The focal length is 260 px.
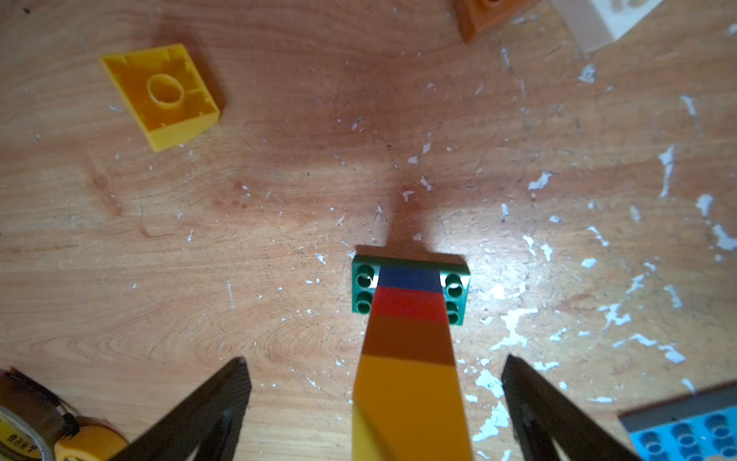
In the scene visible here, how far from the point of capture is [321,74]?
0.124 metres

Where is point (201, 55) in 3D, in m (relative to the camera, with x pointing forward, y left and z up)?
(0.130, 0.086, 0.079)

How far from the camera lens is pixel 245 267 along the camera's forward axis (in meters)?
0.165

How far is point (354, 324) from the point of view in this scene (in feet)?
0.549

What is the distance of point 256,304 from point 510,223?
163 mm

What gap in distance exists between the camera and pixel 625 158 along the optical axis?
11.7cm

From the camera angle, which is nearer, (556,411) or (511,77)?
(556,411)

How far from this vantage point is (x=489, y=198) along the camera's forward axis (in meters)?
0.131

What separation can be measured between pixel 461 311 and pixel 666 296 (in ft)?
0.344

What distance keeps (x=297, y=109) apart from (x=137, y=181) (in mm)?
113

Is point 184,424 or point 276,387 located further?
point 276,387

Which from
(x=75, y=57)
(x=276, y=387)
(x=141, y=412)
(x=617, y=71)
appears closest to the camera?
(x=617, y=71)

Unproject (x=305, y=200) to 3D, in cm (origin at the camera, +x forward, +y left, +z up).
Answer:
(14.6, 3.8, 1.2)

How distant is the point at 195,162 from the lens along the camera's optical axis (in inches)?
5.82

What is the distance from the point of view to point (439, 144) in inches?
4.99

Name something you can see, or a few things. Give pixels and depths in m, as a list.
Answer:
- green plate [363,286]: 0.145 m
- desk [279,199]: 0.147 m
- lego column [408,339]: 0.095 m
- loose yellow brick [161,96]: 0.120 m

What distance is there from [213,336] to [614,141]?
26.1cm

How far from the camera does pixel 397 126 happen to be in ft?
0.416
